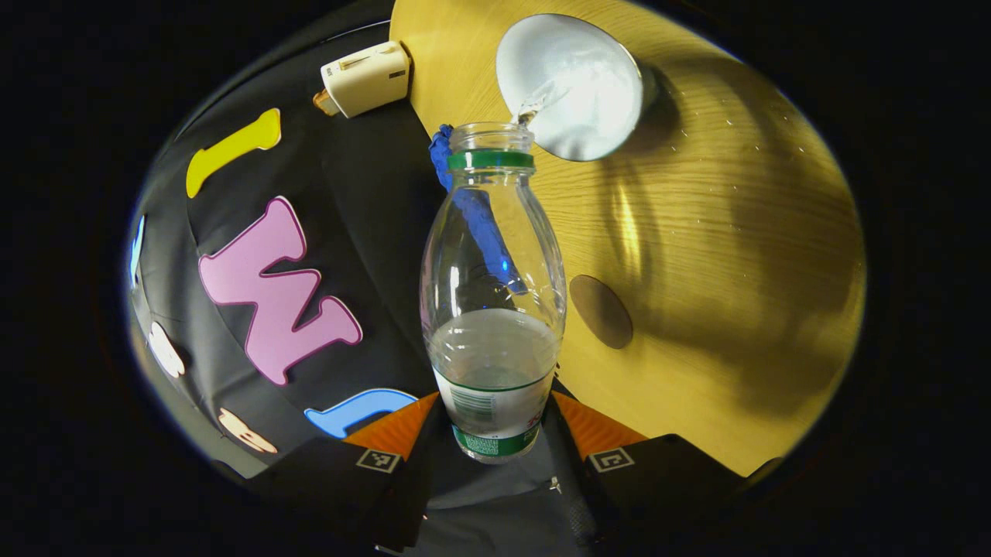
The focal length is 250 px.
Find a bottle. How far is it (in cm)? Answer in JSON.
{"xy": [493, 296], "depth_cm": 7.7}
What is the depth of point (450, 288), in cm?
7.8
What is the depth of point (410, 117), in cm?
43.4
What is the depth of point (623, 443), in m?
0.069
